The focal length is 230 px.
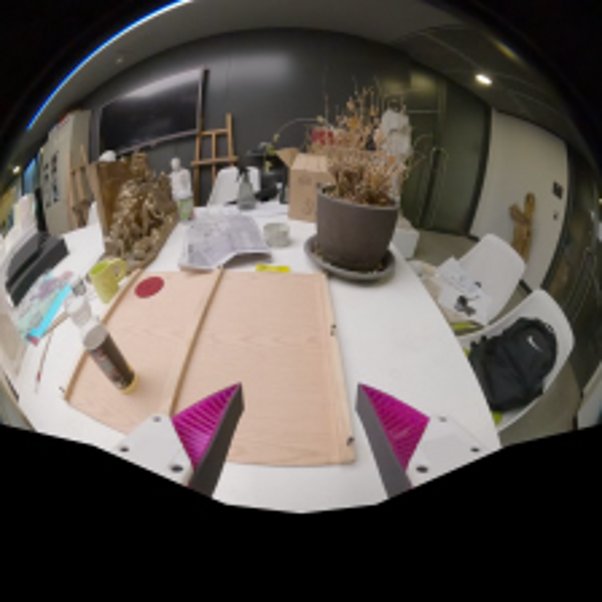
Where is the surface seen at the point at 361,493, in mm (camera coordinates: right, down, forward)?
(81, 264, 227)

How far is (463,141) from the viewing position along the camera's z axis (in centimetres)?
210.0

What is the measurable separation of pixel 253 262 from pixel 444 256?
256.8cm

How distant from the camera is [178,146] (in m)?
1.853

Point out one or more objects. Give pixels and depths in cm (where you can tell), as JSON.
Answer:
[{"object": "small red disc", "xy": [151, 283], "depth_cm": 54.7}, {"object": "white table", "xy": [417, 337], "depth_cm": 46.5}, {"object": "tan placemat", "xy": [270, 356], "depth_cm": 40.9}, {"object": "potted plant", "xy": [356, 224], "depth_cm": 52.1}, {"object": "dark screen", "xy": [149, 116]}, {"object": "light cap", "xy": [95, 337]}]

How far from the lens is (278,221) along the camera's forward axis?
2.975 ft

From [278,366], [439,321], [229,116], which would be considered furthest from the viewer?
[229,116]

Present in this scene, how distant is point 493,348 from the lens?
2.418ft

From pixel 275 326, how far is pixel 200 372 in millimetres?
174

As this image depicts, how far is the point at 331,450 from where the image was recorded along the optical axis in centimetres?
28.1

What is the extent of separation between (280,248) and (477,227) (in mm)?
3784

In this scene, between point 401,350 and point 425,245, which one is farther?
point 425,245

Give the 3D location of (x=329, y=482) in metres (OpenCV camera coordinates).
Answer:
(0.036, 0.248, 0.244)

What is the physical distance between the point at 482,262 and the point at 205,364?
142.0 cm

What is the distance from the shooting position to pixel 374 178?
1.719 feet

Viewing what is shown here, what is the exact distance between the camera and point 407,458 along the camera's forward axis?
71mm

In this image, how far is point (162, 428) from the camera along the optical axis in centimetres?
8.1

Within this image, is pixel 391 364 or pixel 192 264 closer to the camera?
pixel 391 364
